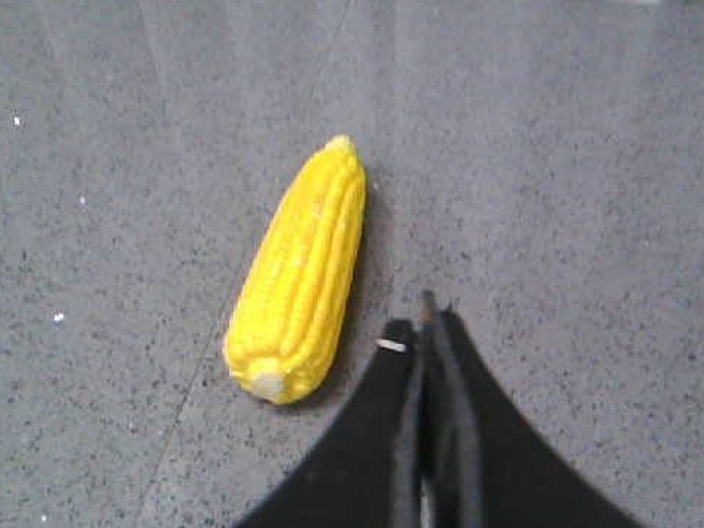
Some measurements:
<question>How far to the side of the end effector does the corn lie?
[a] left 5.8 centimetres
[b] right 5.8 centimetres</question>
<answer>a</answer>
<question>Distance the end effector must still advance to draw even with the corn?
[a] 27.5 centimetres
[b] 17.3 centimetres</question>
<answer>b</answer>
